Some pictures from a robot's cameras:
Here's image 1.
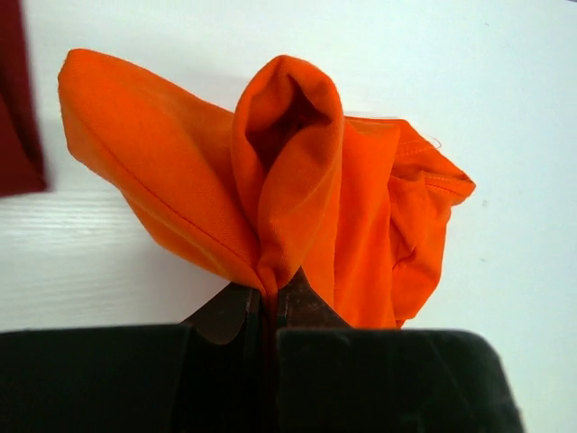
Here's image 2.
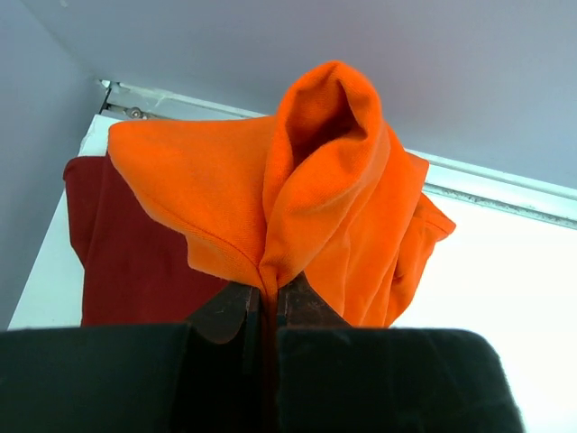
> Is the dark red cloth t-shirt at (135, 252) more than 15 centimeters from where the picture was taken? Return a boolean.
True
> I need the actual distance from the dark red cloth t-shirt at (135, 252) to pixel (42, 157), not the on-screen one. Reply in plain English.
From the dark red cloth t-shirt at (135, 252) to pixel (42, 157) it is 15.6 centimeters.
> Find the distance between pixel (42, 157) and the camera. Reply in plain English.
The depth of pixel (42, 157) is 34.7 centimeters.
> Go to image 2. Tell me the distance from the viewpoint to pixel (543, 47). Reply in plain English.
The camera sees pixel (543, 47) at a depth of 19.1 centimeters.
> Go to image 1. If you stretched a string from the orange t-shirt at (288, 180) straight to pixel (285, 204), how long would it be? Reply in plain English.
The vector from the orange t-shirt at (288, 180) to pixel (285, 204) has a length of 0.8 centimeters.
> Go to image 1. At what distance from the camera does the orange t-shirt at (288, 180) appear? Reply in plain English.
The z-distance from the camera to the orange t-shirt at (288, 180) is 10.8 centimeters.
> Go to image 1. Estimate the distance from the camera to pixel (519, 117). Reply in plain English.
From the lens, pixel (519, 117) is about 31.6 centimeters away.
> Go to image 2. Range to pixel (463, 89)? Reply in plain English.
The distance from the camera to pixel (463, 89) comes out to 24.0 centimeters.
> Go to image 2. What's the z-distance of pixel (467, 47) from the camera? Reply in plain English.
The distance between the lens and pixel (467, 47) is 20.5 centimeters.
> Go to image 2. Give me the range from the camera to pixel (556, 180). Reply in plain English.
Pixel (556, 180) lies at roughly 32.1 centimeters from the camera.
